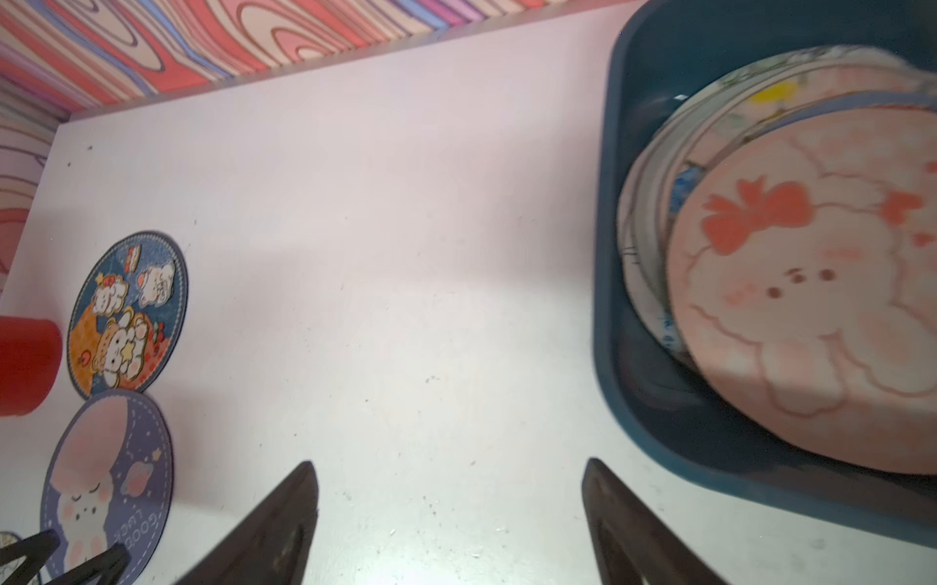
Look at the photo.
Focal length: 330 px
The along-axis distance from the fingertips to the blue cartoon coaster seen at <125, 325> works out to 24 cm.
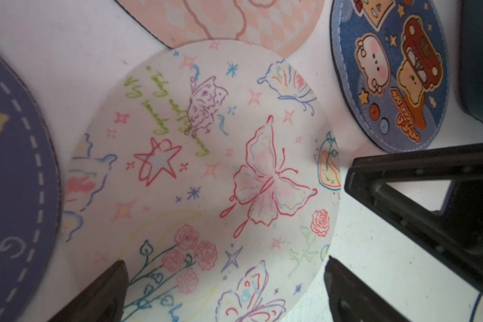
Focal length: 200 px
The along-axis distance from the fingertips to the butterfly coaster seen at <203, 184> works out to 4 cm.
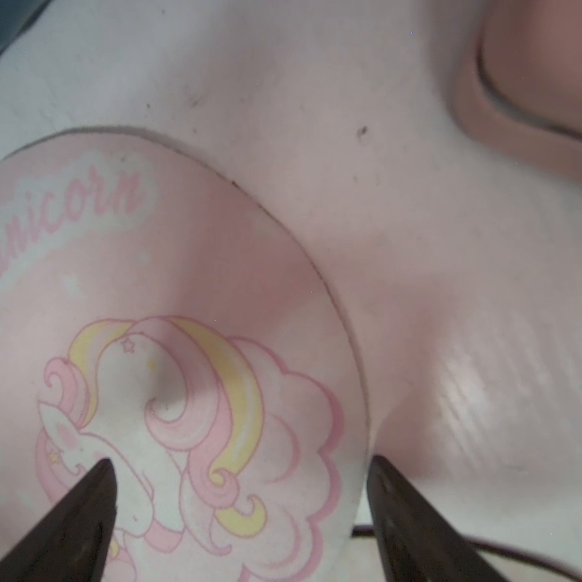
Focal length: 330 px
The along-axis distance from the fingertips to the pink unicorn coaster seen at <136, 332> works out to 3 cm.
